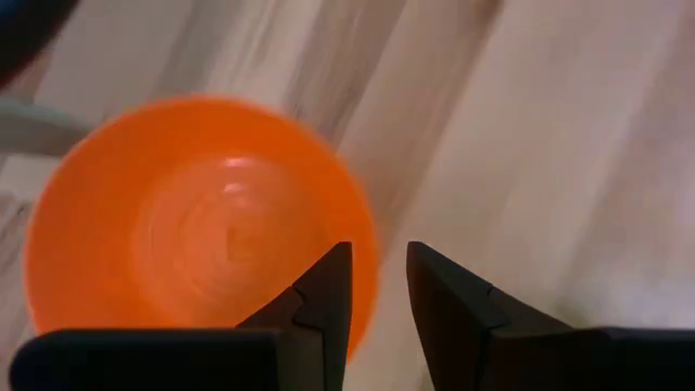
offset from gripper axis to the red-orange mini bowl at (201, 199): 78 mm left and 0 mm up
